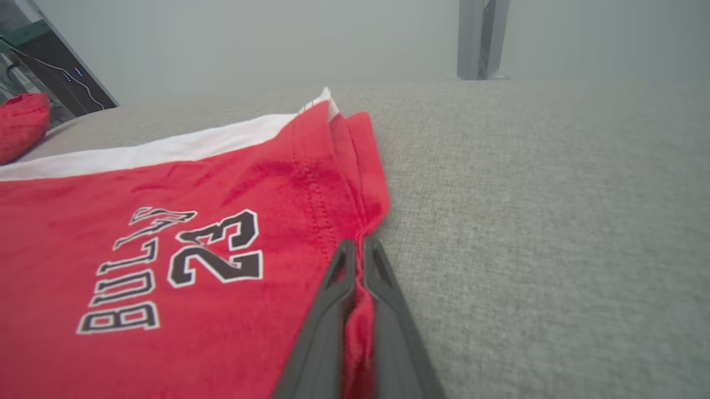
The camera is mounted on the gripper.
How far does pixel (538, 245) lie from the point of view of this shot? 3.8 inches
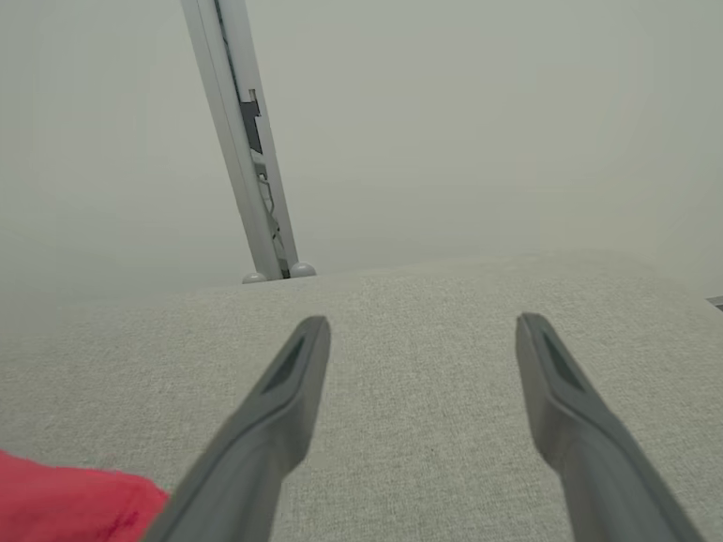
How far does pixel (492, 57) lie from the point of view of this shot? 25.4 inches
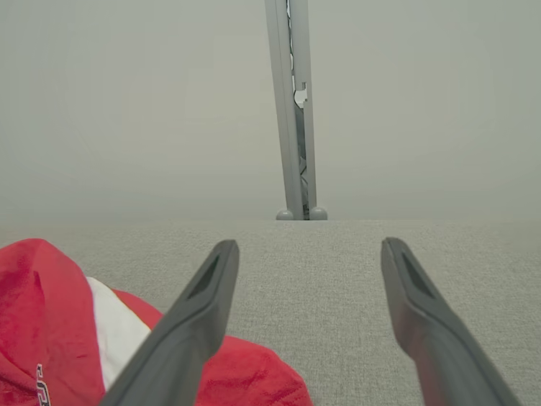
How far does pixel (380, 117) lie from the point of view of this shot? 27.2 inches
